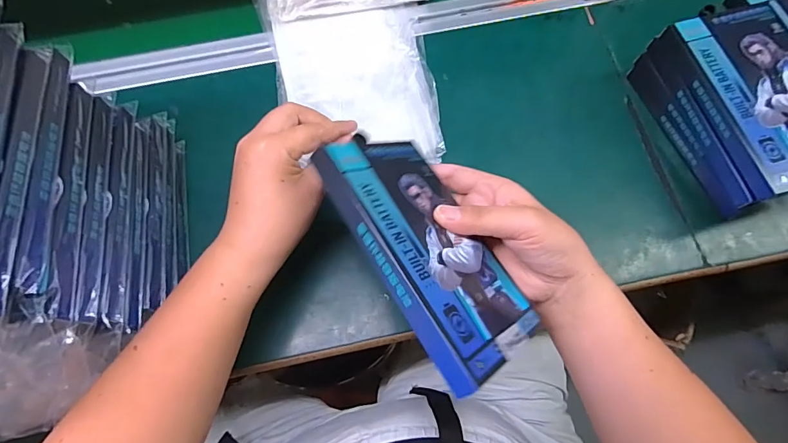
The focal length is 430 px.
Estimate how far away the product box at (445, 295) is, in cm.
27.3
